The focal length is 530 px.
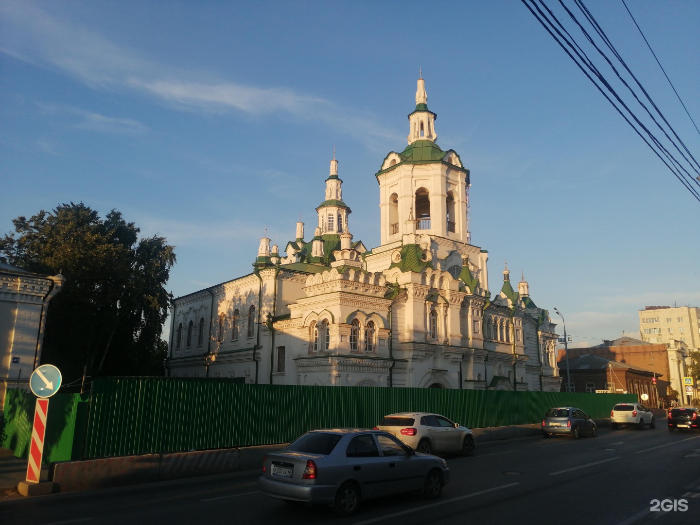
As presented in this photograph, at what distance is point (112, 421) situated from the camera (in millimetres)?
12328

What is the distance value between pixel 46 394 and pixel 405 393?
43.5ft

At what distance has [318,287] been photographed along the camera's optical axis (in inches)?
1094

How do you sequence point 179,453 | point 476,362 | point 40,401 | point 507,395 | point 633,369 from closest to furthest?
point 40,401 < point 179,453 < point 507,395 < point 476,362 < point 633,369

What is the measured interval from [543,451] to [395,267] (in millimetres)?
14353

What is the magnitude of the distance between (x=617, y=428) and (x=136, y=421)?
28.7 metres

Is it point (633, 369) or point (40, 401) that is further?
point (633, 369)

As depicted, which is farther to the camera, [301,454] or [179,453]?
[179,453]

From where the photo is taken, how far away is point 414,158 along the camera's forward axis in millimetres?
36906

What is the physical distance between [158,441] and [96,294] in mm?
18483

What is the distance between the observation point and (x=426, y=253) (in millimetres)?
32031

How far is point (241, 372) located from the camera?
33.8m

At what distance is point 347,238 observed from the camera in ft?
102

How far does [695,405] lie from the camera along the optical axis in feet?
252

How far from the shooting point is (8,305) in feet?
58.7

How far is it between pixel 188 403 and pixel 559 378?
40.8m

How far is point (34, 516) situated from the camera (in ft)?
28.2

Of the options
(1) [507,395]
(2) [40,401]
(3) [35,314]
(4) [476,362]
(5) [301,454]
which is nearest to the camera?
(5) [301,454]

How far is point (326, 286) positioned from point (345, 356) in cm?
376

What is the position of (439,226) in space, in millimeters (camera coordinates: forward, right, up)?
(35719, 6075, 2420)

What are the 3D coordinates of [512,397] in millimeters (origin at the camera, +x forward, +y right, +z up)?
(26656, 8195, -6844)

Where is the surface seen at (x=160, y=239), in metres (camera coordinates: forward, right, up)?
(32.81, -11.78, 1.41)

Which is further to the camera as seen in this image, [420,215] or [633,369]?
[633,369]
